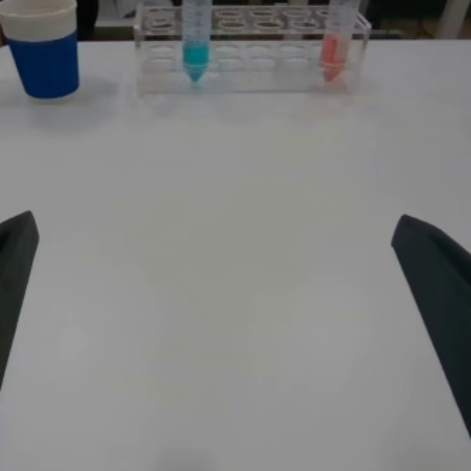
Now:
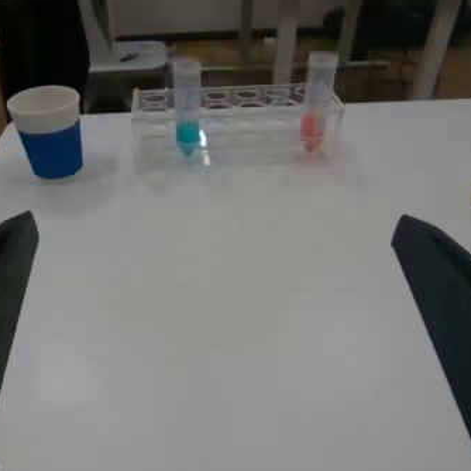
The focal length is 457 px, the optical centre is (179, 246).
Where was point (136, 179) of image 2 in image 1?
[137, 103]
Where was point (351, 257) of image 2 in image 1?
[375, 185]
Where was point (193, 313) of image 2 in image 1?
[197, 234]
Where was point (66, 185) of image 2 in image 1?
[60, 106]
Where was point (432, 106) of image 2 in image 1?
[461, 44]
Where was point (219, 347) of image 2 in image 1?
[225, 269]
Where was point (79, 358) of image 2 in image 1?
[66, 275]
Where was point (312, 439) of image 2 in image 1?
[331, 366]
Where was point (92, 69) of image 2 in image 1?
[95, 24]
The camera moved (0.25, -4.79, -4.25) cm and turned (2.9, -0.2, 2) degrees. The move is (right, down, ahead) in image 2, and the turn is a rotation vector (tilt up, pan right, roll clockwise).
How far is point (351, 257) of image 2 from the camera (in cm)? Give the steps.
In image 1: (375, 185)
Lens distortion: small
Without the rotation = (375, 185) rotated by (-2.9, 0.2, -2) degrees = (374, 202)
Disparity in y = 202 - 257 = -55 px
Pixels from centre = 202 - 246 = -44 px
Depth = (focal length * move down - pixels from centre * move ahead) / disparity = (457 * (-4.79) - (-44) * (-4.25)) / (-55) = (-2189.03 - 187) / (-55) = -2376.03 / (-55) = 43.2 cm
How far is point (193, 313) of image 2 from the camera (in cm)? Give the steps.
In image 1: (197, 234)
Lens distortion: small
Without the rotation = (197, 234) rotated by (-2.9, 0.2, -2) degrees = (199, 256)
Disparity in y = 256 - 313 = -57 px
Pixels from centre = 256 - 246 = 10 px
Depth = (focal length * move down - pixels from centre * move ahead) / disparity = (457 * (-4.79) - 10 * (-4.25)) / (-57) = (-2189.03 - (-42.5)) / (-57) = -2146.53 / (-57) = 37.7 cm
